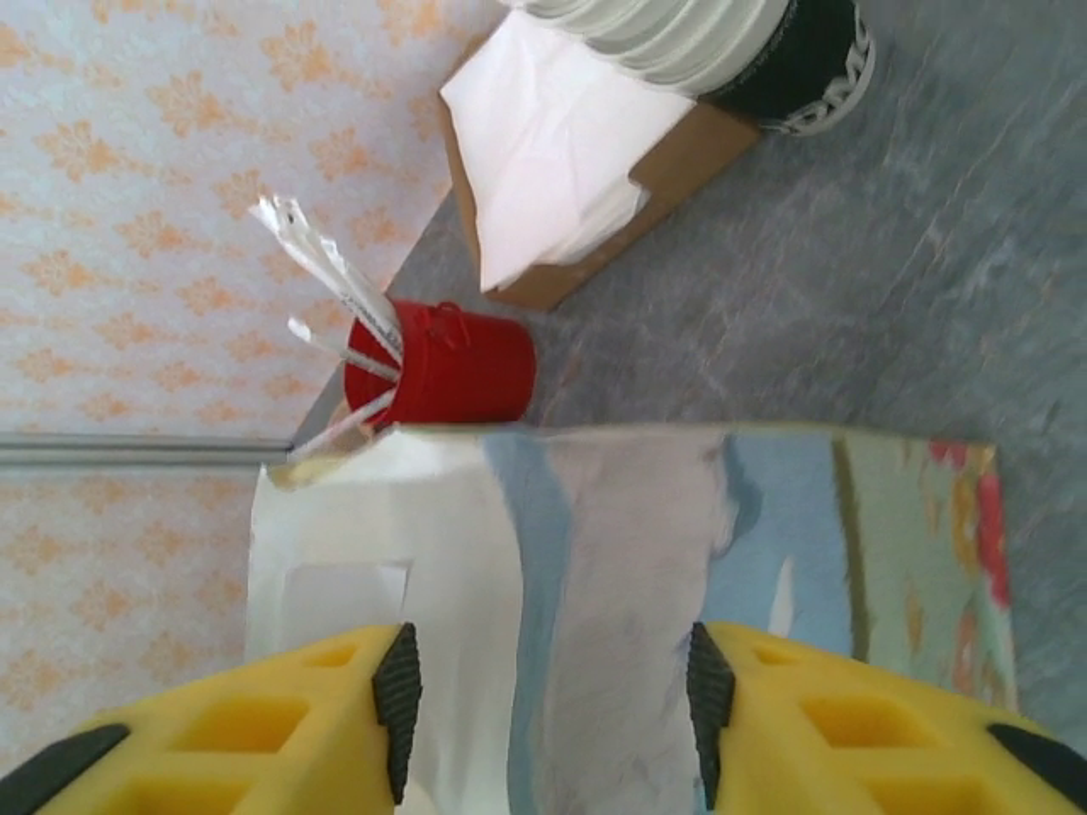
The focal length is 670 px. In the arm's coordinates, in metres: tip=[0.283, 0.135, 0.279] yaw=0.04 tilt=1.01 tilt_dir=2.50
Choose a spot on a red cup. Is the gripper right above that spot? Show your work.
Red cup: at (469, 364)
Spot straight below the gripper: (1077, 535)
Offset right in the image ≈ -0.329 m
Offset up in the image ≈ 0.105 m
Image right, in the arm's axes = (cos(yaw), sin(yaw)) = (cos(0.04), sin(0.04)) = (0.999, 0.040)
Image up, in the arm's axes = (-sin(yaw), cos(yaw)) = (-0.040, 0.999)
Move = offset right · image right + offset up · image up = -0.329 · (0.999, 0.040) + 0.105 · (-0.040, 0.999) = (-0.333, 0.092) m
Goal = tip + move = (0.283, 0.135) + (-0.333, 0.092) = (-0.050, 0.227) m
Distance to move = √((-0.333)² + 0.092²) = 0.345 m
Lined up (within 0.02 m)? 0.345 ≥ 0.02, so no
